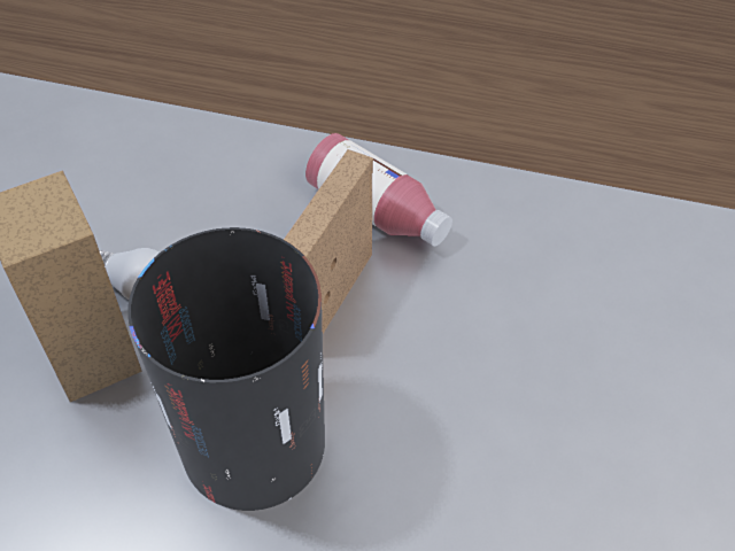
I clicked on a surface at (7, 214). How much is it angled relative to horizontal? about 0°
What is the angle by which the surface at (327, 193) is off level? about 0°
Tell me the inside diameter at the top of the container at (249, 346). about 11.7 cm
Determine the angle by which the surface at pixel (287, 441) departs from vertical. about 1°
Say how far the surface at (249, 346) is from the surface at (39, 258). about 17.5 cm
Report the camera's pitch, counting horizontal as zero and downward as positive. about 52°
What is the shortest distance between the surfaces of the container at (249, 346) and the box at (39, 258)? about 5.8 cm
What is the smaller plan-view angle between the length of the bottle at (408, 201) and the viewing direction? about 50°
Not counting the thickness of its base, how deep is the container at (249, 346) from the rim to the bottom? about 18.8 cm
